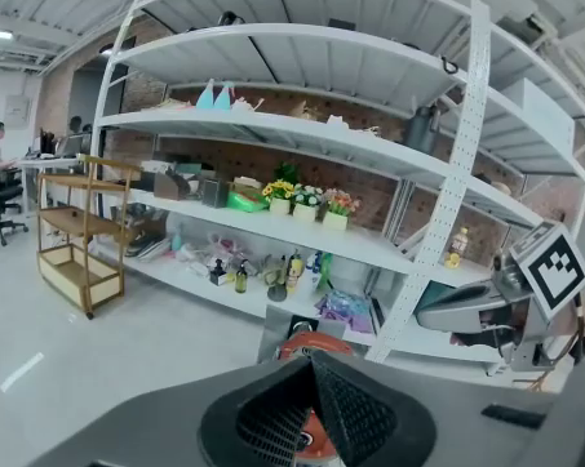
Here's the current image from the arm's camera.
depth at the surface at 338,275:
1.435 metres
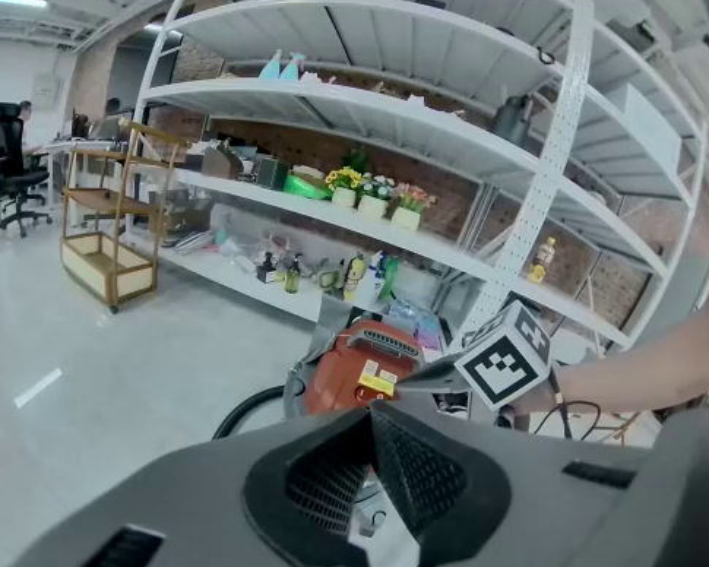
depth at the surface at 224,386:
0.665 metres
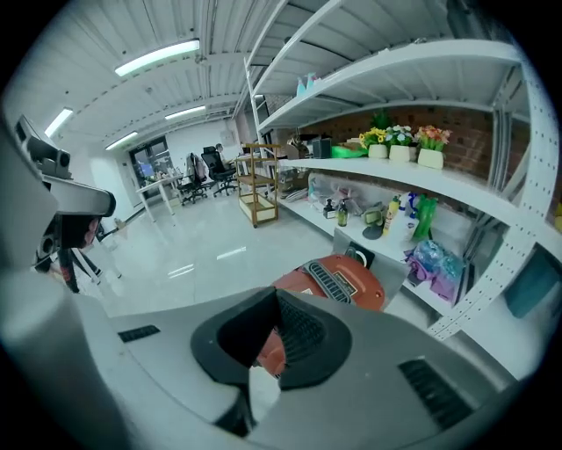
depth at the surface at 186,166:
2.717 metres
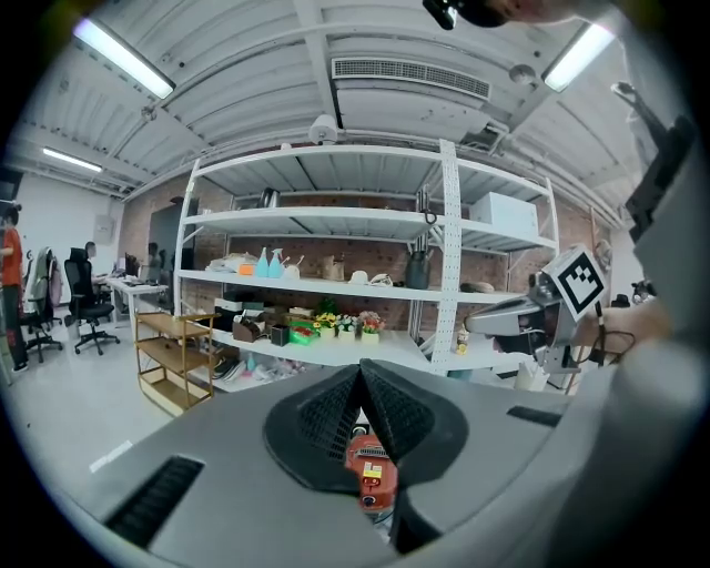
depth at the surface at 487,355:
0.953 metres
